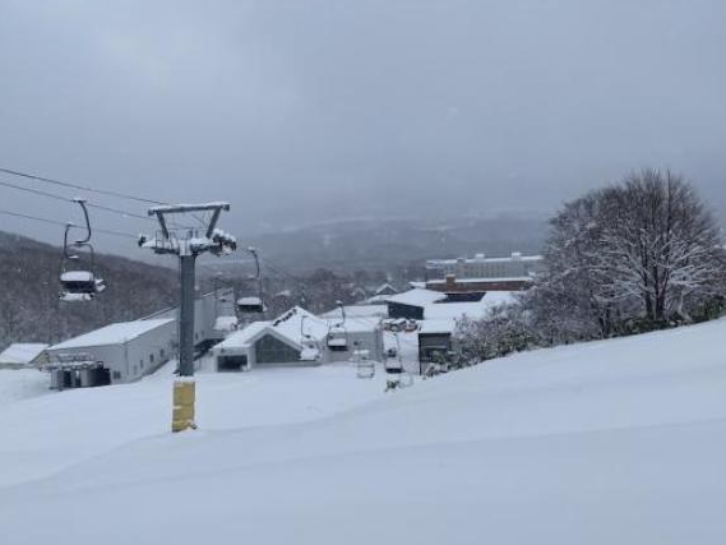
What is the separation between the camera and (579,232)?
25903mm

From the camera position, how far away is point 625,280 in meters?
19.4

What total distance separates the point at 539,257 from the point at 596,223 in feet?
23.1

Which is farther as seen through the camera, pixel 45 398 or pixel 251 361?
pixel 251 361

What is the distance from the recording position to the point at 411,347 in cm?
5084

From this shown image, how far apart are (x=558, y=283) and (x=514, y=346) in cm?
1094

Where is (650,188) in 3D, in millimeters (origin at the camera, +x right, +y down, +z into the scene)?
(10387, -3054, 21633)

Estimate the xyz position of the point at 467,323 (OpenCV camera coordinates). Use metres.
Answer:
(6.61, 3.24, 37.44)

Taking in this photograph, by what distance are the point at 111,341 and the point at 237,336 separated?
8.28 metres

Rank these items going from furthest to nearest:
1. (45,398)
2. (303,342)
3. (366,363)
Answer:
(303,342)
(366,363)
(45,398)

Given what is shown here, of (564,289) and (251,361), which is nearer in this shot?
(564,289)

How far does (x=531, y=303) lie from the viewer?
27.5 metres

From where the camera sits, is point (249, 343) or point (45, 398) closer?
point (45, 398)

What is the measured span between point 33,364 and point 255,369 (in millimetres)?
17496

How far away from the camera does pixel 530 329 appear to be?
84.3ft

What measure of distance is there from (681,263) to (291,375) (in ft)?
69.0

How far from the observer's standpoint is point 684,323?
13525 mm

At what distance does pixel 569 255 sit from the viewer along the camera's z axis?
84.9ft

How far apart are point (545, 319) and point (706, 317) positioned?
12921 millimetres

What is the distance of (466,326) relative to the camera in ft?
121

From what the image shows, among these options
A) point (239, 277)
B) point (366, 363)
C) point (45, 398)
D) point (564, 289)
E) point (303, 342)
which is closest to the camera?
point (239, 277)

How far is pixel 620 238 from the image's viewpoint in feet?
66.7

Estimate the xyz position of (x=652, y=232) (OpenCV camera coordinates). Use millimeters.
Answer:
(9330, -1278, 19271)
